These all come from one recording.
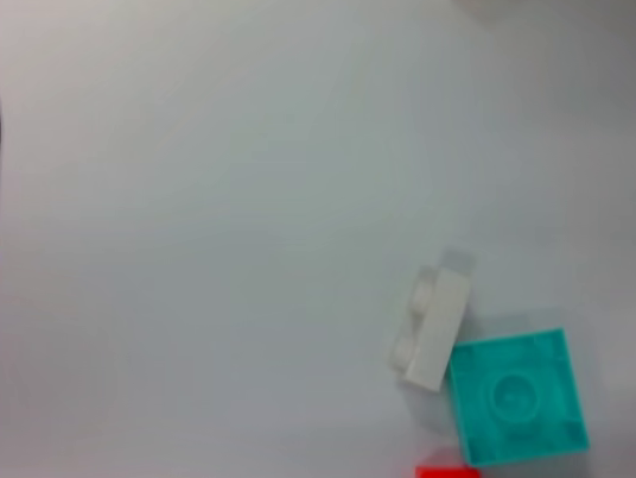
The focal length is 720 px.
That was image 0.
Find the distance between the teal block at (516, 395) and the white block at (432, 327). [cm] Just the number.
2.8
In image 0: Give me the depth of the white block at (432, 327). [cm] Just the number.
19.1
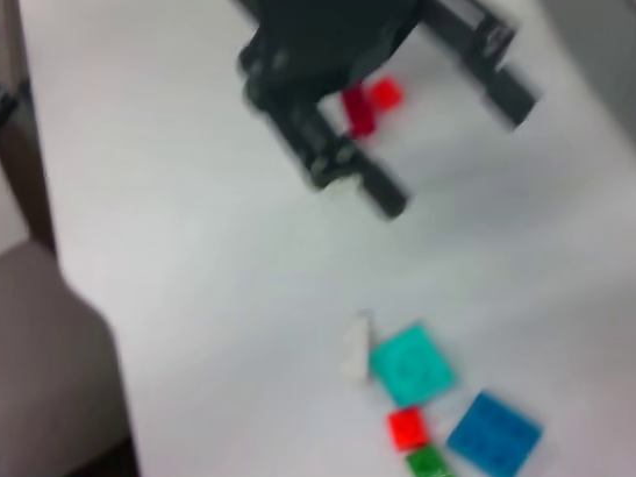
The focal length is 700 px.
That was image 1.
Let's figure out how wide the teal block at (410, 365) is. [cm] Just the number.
3.2
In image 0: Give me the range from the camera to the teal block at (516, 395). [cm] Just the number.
19.1
